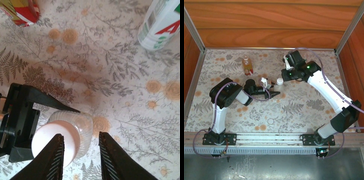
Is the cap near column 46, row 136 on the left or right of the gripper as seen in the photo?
In the photo, the cap near column 46, row 136 is found to the left of the gripper.
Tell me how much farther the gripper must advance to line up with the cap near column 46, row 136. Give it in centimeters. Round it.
Only counting the approach direction, the cap near column 46, row 136 is forward of the fingertip plane by 2 centimeters.
